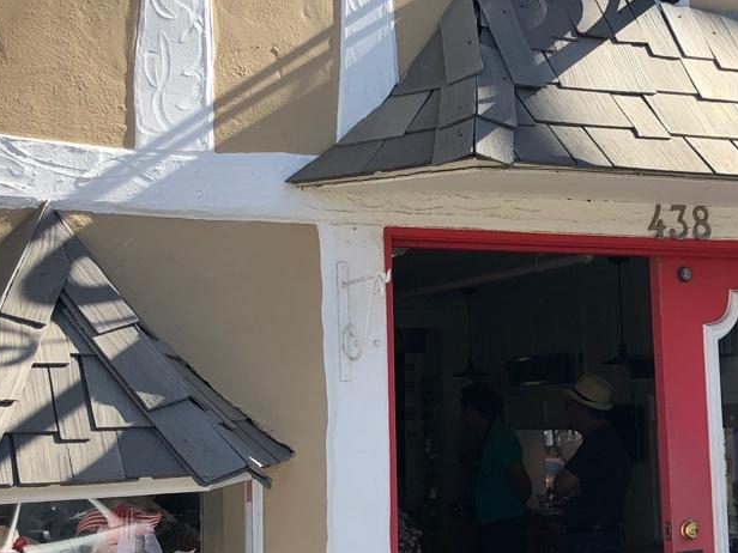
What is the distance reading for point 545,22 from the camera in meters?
4.45

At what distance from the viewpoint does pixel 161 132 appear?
410 centimetres

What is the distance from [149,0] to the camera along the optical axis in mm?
4145

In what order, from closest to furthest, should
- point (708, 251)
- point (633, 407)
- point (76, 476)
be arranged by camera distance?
point (76, 476), point (708, 251), point (633, 407)

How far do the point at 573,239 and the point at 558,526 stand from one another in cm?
452

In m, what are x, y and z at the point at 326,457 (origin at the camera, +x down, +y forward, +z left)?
(0.58, 4.19, 0.13)

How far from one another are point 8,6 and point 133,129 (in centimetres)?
50

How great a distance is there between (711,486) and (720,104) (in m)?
1.45

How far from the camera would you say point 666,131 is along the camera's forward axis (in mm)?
4176

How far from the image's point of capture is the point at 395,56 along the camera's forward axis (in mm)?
4400

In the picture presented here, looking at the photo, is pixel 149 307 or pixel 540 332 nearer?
pixel 149 307

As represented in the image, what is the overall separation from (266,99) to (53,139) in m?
0.67

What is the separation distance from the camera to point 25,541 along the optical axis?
11.6 ft

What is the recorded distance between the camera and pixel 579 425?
718 cm

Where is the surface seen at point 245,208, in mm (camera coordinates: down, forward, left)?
(-213, 4163, 384)

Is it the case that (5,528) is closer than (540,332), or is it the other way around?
(5,528)

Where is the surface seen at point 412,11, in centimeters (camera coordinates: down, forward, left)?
(-90, 444, -15)

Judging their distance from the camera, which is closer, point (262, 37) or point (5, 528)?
point (5, 528)

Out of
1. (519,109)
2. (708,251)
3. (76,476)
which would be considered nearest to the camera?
(76,476)

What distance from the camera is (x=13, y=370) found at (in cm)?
355

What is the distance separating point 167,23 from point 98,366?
1.15 meters

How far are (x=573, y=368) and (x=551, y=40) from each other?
6330 mm

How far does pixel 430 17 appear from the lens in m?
4.47
